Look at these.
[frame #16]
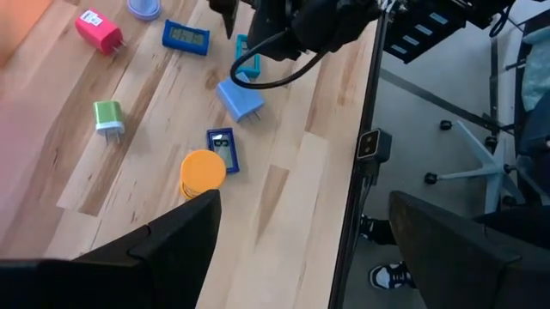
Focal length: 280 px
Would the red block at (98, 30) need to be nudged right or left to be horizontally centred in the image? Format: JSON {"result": "right"}
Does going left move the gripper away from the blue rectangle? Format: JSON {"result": false}
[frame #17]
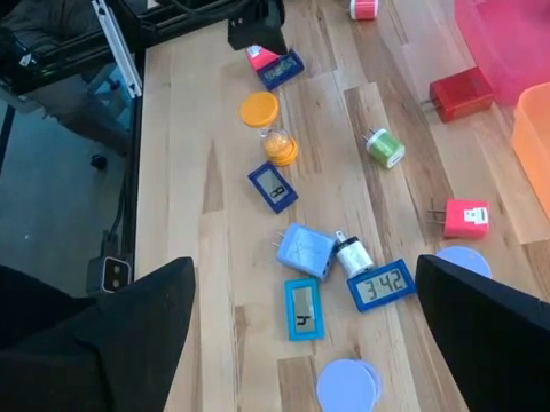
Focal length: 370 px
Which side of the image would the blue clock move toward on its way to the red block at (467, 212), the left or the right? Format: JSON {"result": "right"}
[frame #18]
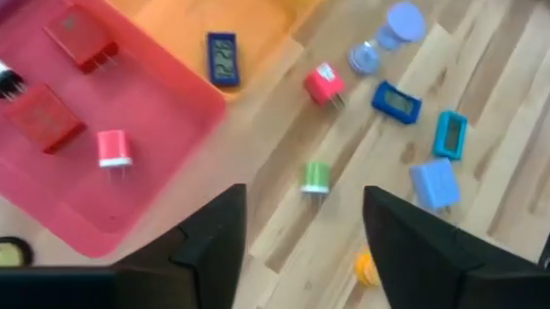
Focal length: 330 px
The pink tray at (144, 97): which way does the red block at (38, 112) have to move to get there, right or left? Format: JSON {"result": "right"}
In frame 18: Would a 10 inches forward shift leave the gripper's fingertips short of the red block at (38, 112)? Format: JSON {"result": false}
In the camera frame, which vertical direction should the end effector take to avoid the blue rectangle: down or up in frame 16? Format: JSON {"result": "down"}
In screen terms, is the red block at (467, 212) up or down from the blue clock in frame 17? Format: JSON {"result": "up"}
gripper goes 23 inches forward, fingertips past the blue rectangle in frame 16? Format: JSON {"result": true}
